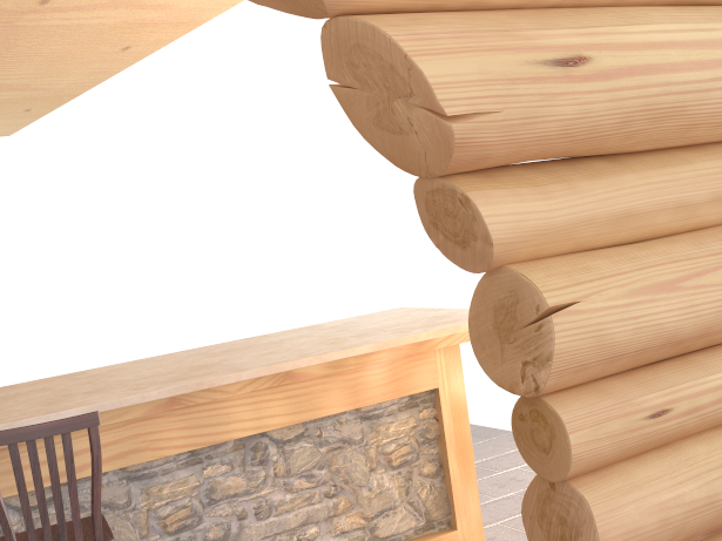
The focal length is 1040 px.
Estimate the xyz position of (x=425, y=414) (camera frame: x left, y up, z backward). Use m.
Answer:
(-0.32, -0.73, -5.19)

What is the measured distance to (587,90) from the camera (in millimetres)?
3404

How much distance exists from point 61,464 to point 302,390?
1120 mm

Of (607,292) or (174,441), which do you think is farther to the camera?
(174,441)

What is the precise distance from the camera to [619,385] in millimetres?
3608

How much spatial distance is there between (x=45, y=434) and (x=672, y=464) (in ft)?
7.15

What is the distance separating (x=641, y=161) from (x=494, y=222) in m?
0.78

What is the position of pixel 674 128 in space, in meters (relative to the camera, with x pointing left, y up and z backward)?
(-1.13, 0.51, -3.74)

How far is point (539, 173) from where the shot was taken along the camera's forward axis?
3552 mm

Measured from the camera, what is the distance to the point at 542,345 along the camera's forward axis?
338 centimetres

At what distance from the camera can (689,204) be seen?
12.6ft

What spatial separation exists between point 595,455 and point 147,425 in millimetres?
1941

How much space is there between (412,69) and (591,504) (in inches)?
61.2

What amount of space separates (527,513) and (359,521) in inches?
56.1

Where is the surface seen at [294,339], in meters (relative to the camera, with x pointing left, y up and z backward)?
(0.35, -0.36, -5.40)

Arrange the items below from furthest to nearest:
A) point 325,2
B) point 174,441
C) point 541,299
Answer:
point 174,441 → point 541,299 → point 325,2

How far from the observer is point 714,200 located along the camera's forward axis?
391cm

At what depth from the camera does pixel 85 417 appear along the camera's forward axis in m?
3.53

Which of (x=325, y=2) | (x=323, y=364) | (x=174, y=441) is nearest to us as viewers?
(x=325, y=2)

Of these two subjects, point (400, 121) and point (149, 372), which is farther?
point (149, 372)

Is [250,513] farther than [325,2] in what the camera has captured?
Yes

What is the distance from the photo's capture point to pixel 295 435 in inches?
189

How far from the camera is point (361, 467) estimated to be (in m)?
4.98
